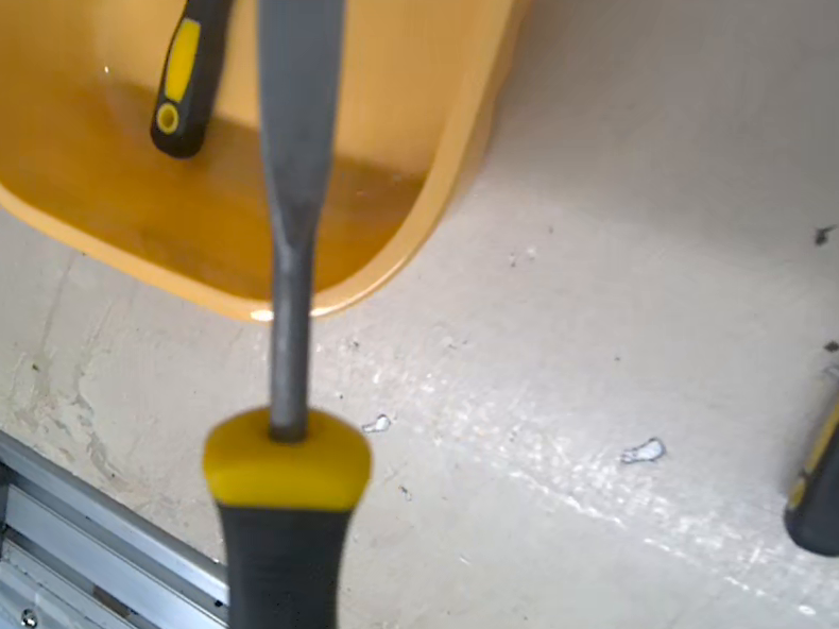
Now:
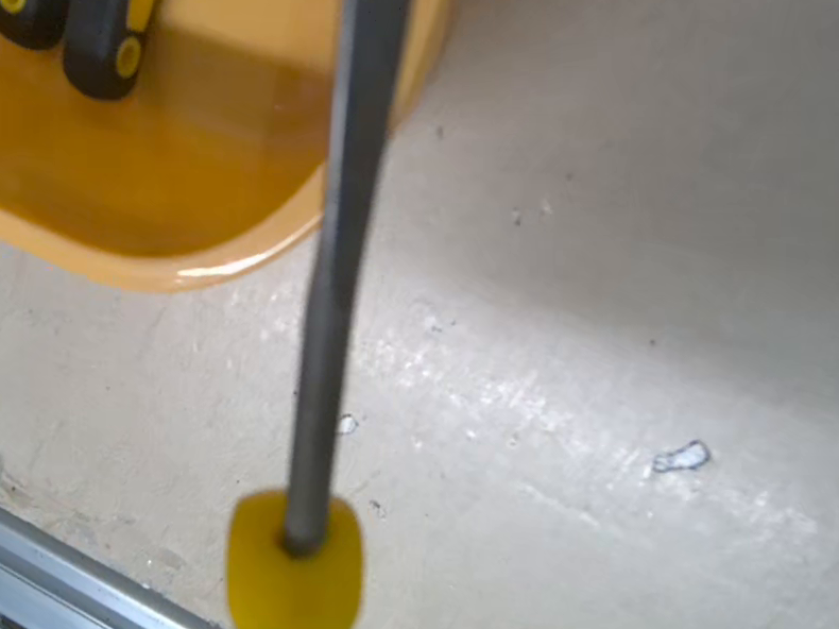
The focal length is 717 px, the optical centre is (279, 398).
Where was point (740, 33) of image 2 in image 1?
[671, 128]
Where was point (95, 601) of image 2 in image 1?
[172, 573]
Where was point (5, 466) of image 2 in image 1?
[108, 457]
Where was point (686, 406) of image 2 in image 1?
[645, 410]
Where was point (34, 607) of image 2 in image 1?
[122, 578]
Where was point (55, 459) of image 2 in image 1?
[148, 451]
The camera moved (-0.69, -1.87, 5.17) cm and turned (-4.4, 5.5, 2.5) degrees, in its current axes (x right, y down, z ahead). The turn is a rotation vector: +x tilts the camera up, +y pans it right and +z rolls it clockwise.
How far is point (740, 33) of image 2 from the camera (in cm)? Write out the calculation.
In image 1: (671, 128)
Lens distortion: small, but non-square pixels can throw off triangulation
Depth by eye ≈ 13.3 cm
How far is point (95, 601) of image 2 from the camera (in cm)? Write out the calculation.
In image 1: (172, 573)
Lens distortion: small, but non-square pixels can throw off triangulation
Depth by eye ≈ 25.6 cm
